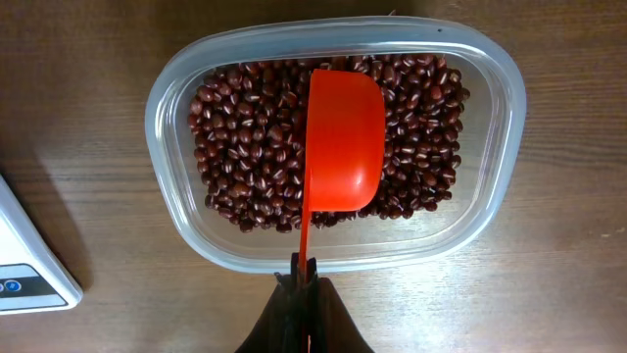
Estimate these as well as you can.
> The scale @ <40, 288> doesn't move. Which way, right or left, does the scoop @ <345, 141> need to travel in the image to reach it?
left
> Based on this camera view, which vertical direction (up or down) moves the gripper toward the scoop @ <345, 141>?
up
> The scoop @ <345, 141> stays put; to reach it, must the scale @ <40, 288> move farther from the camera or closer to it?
closer
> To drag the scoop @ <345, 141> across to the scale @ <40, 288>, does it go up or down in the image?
down
